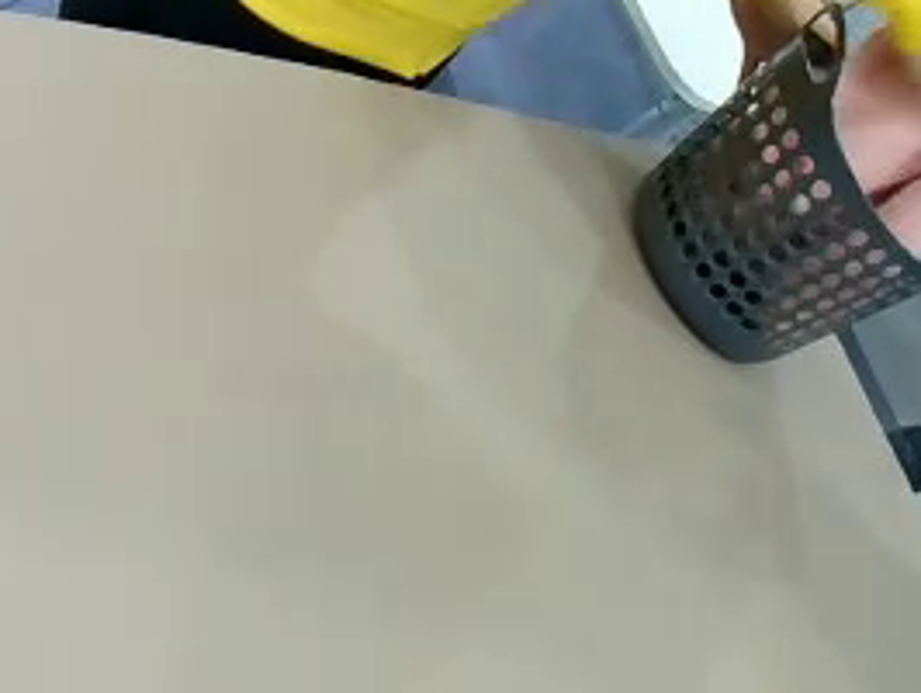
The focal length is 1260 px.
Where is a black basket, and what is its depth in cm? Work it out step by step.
Position in the image: (763, 240)
Endpoints: (727, 102), (828, 330)
Apparent size = sqrt((828 - 727)^2 + (330 - 102)^2) = 249 px
Physical size: about 19.9 cm
Depth = focal length * physical size / apparent size = 1260 * 19.9 / 249 = 100.7 cm
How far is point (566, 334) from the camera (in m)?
0.86
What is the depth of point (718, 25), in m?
1.44
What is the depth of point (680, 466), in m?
0.90
